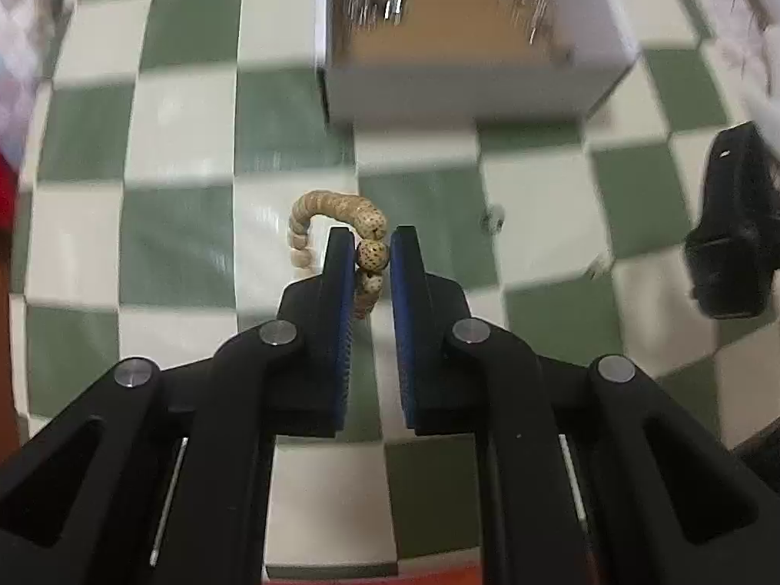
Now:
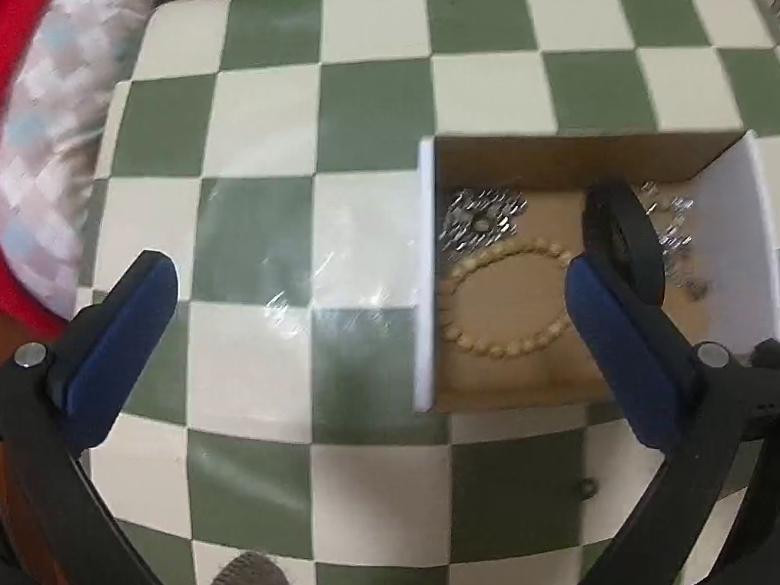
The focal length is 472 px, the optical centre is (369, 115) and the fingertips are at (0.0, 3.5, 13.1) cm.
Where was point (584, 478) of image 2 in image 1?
[488, 212]
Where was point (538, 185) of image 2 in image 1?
out of view
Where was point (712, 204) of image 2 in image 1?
out of view
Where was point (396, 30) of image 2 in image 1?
out of view
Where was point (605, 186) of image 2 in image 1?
out of view
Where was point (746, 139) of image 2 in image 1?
out of view
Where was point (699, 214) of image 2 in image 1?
[556, 6]
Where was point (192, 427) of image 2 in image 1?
[128, 188]
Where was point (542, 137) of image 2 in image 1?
out of view
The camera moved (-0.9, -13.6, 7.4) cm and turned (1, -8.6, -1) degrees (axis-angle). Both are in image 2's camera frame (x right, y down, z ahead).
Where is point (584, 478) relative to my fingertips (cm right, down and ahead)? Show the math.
In image 1: (488, 212)
Lens distortion: too large to triangulate
Estimated depth ≈ 18.2 cm
Right of the camera ≈ 11.8 cm
Down from the camera ≈ 20.0 cm
Offset = (right, down, depth) - fingertips = (11.8, 20.0, 18.2) - (0.0, 3.5, 13.1) = (11.8, 16.5, 5.1) cm
Between the fingers? no
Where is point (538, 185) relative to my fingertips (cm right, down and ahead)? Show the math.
In image 1: out of view, so can't triangulate
Estimated depth ≈ 25.5 cm
Right of the camera ≈ 9.6 cm
Down from the camera ≈ 4.0 cm
Offset = (right, down, depth) - fingertips = (9.6, 4.0, 25.5) - (0.0, 3.5, 13.1) = (9.6, 0.5, 12.4) cm
Between the fingers? no
